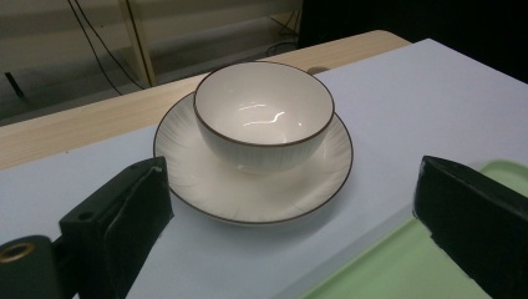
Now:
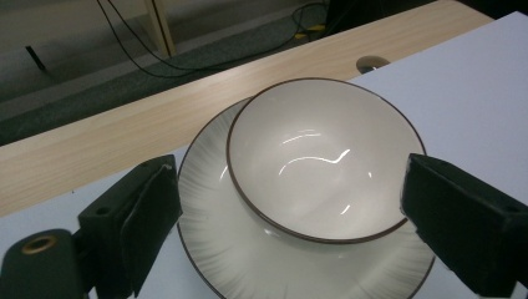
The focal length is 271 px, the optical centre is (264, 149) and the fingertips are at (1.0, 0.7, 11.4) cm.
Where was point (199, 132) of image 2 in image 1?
[174, 105]
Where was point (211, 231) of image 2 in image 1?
[183, 172]
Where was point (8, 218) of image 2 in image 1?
[9, 170]
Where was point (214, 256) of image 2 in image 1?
[186, 186]
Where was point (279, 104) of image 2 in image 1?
[233, 78]
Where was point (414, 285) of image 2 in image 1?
[328, 197]
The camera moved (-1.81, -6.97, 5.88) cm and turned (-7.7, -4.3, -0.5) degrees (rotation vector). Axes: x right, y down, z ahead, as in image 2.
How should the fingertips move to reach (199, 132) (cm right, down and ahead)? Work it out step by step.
In image 1: (174, 105)
Lens distortion: small
Without the rotation = (174, 105) rotated by (7.7, 4.3, 0.5) degrees = (194, 67)
Disparity in y = 67 - 132 = -65 px
Pixels from centre = 67 - 149 = -82 px
Depth = (focal length * move down - pixels from centre * move ahead) / disparity = (271 * (-6.97) - (-82) * 5.88) / (-65) = (-1888.87 - (-482.16)) / (-65) = -1406.71 / (-65) = 21.6 cm
Right of the camera = (x - centre x) * depth / focal length = (199 - 264) * 21.6 / 271 = -5.2 cm
Down from the camera = (y - centre y) * depth / focal length = (132 - 149) * 21.6 / 271 = -1.4 cm
Offset = (right, down, depth) - fingertips = (-5.2, -1.4, 21.6) - (1.0, 0.7, 11.4) = (-6.2, -2.1, 10.2) cm
Between the fingers? no
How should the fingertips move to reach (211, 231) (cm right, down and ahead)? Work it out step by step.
In image 1: (183, 172)
Lens distortion: small
Without the rotation = (183, 172) rotated by (7.7, 4.3, 0.5) degrees = (205, 135)
Disparity in y = 135 - 231 = -96 px
Pixels from centre = 135 - 149 = -14 px
Depth = (focal length * move down - pixels from centre * move ahead) / disparity = (271 * (-6.97) - (-14) * 5.88) / (-96) = (-1888.87 - (-82.32)) / (-96) = -1806.55 / (-96) = 18.8 cm
Right of the camera = (x - centre x) * depth / focal length = (211 - 264) * 18.8 / 271 = -3.7 cm
Down from the camera = (y - centre y) * depth / focal length = (231 - 149) * 18.8 / 271 = 5.7 cm
Offset = (right, down, depth) - fingertips = (-3.7, 5.7, 18.8) - (1.0, 0.7, 11.4) = (-4.7, 5.0, 7.4) cm
Between the fingers? no
